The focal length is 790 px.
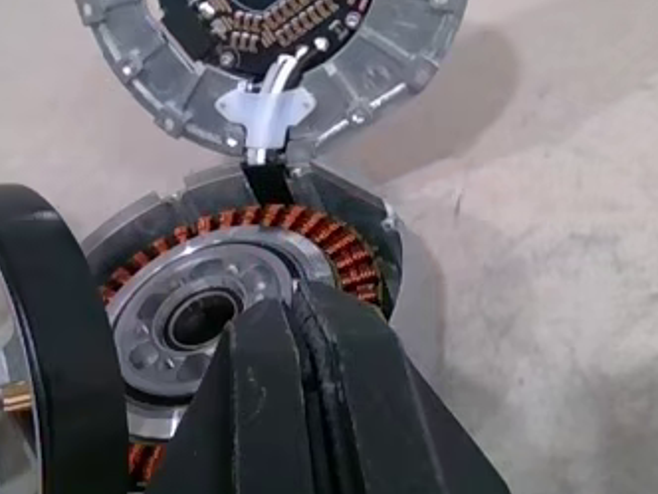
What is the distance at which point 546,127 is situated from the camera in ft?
0.68

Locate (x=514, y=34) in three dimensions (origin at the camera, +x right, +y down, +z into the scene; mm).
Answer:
(54, -62, 239)

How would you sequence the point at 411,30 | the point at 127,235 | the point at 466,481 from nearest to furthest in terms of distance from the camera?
the point at 466,481 < the point at 411,30 < the point at 127,235

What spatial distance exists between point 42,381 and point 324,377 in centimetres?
5.3

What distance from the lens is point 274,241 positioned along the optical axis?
0.17 metres

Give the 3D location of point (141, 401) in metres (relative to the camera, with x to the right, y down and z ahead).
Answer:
(-0.039, 0.032, 0.159)

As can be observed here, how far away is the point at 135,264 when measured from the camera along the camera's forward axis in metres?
0.19

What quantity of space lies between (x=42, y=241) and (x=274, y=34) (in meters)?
0.08

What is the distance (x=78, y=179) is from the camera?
27.2 centimetres

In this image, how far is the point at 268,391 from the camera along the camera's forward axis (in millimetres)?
71

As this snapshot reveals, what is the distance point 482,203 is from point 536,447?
0.07 meters

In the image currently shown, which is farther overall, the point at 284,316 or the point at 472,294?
the point at 472,294

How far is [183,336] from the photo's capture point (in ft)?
0.56

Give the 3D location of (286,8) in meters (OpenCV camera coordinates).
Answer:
(-0.010, -0.052, 0.171)

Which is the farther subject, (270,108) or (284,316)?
(270,108)

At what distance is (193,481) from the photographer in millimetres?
65

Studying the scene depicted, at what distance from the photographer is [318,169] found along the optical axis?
7.18 inches

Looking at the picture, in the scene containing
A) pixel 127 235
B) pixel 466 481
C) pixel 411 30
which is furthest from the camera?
pixel 127 235

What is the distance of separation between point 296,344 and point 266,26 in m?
0.11

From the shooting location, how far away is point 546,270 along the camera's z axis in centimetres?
17.5

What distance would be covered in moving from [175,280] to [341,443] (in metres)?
0.11

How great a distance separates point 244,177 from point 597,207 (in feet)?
0.26

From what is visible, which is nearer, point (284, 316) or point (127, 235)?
point (284, 316)
